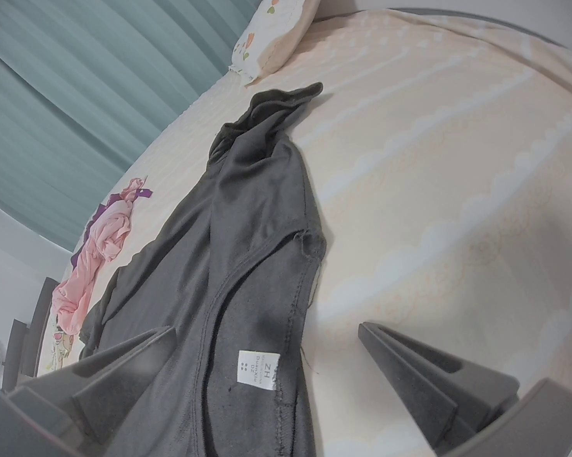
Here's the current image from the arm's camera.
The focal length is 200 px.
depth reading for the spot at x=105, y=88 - 857mm
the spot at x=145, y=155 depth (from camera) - 857mm
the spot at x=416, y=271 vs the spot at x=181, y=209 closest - The spot at x=416, y=271
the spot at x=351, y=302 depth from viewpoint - 104mm
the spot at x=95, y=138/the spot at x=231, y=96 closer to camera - The spot at x=231, y=96
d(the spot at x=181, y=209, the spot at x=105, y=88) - 1571mm
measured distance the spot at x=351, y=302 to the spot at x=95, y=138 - 1931mm
